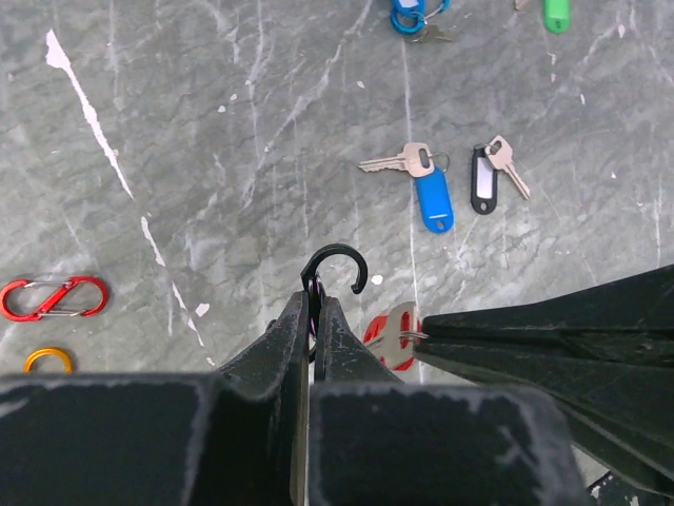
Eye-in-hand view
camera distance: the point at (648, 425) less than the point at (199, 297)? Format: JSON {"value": true}
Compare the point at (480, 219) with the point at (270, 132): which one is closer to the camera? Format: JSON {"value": "point at (270, 132)"}
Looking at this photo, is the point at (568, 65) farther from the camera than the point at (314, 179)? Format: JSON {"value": true}
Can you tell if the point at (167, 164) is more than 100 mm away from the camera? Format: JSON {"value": true}
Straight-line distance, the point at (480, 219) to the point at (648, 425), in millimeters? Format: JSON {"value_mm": 230}
